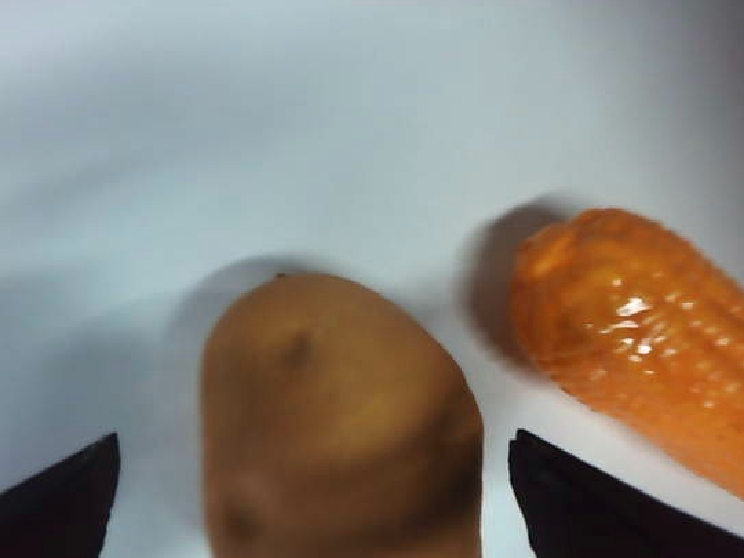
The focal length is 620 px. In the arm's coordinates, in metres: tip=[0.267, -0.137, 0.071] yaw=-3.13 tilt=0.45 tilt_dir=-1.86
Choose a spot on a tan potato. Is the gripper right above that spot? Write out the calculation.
Tan potato: pixel (342, 422)
Spot straight below the gripper: (317, 454)
Error right in the image ≈ 0.004 m
Error up in the image ≈ 0.007 m
Image right, in the arm's axes = (cos(yaw), sin(yaw)) = (cos(-3.13), sin(-3.13)) = (-1.000, -0.012)
Image up, in the arm's axes = (-sin(yaw), cos(yaw)) = (0.012, -1.000)
Move = error right × image right + error up × image up = 0.004 × (-1.000, -0.012) + 0.007 × (0.012, -1.000) = (-0.004, -0.007) m
Target = tip + move = (0.267, -0.137) + (-0.004, -0.007) = (0.263, -0.144) m
Length of the move = √((-0.004)² + (-0.007)²) = 0.008 m
Lined up (within 0.02 m)? 0.008 < 0.02, so yes
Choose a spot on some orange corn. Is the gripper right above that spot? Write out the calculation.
Orange corn: pixel (624, 313)
Spot straight below the gripper: (317, 454)
Error right in the image ≈ 0.075 m
Error up in the image ≈ 0.030 m
Image right, in the arm's axes = (cos(yaw), sin(yaw)) = (cos(-3.13), sin(-3.13)) = (-1.000, -0.012)
Image up, in the arm's axes = (-sin(yaw), cos(yaw)) = (0.012, -1.000)
Move = error right × image right + error up × image up = 0.075 × (-1.000, -0.012) + 0.030 × (0.012, -1.000) = (-0.075, -0.031) m
Target = tip + move = (0.267, -0.137) + (-0.075, -0.031) = (0.192, -0.168) m
Length of the move = √((-0.075)² + (-0.031)²) = 0.081 m
Lined up (within 0.02 m)? 0.081 ≥ 0.02, so no
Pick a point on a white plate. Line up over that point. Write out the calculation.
White plate: pixel (97, 164)
Spot straight below the gripper: (317, 454)
Error right in the image ≈ -0.056 m
Error up in the image ≈ 0.078 m
Image right, in the arm's axes = (cos(yaw), sin(yaw)) = (cos(-3.13), sin(-3.13)) = (-1.000, -0.012)
Image up, in the arm's axes = (-sin(yaw), cos(yaw)) = (0.012, -1.000)
Move = error right × image right + error up × image up = -0.056 × (-1.000, -0.012) + 0.078 × (0.012, -1.000) = (0.057, -0.077) m
Target = tip + move = (0.267, -0.137) + (0.057, -0.077) = (0.324, -0.214) m
Length of the move = √(0.057² + (-0.077)²) = 0.096 m
Lined up before the move (within 0.02 m)? 0.096 ≥ 0.02, so no
